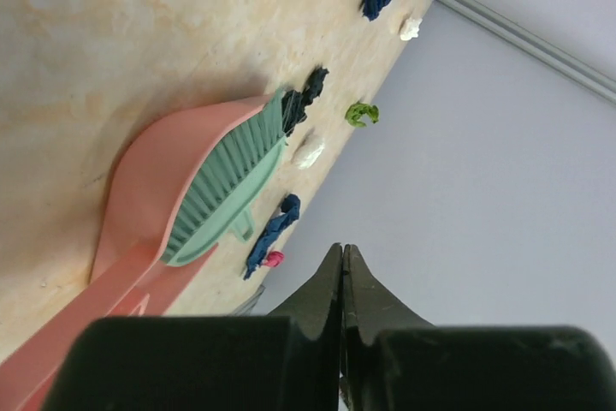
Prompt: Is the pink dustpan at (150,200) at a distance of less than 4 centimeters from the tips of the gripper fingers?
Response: no

